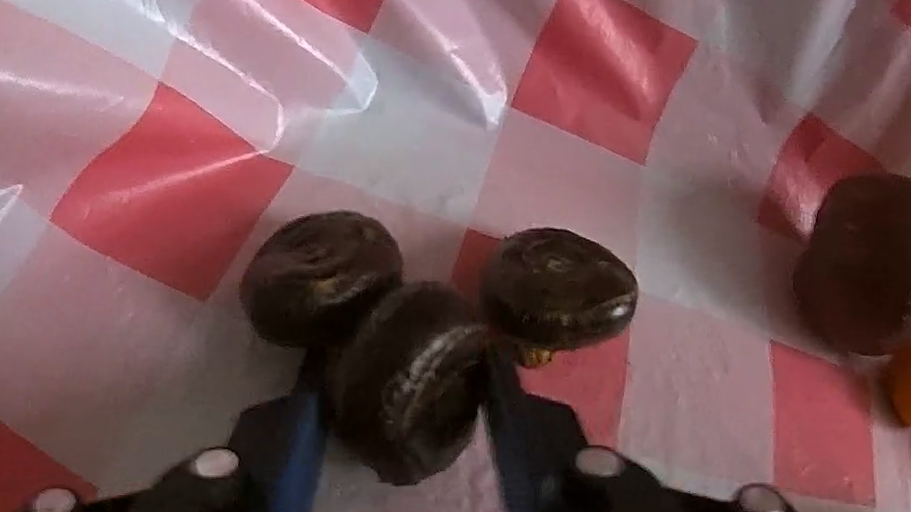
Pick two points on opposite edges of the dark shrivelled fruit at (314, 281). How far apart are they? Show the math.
True size ≈ 3.8 cm
Opposite edges: (261, 336), (373, 220)
Size in the image = √((373 - 261)² + (336 - 220)²) = 161 px
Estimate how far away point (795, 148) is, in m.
0.186
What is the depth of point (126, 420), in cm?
11.1
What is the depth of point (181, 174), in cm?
15.1
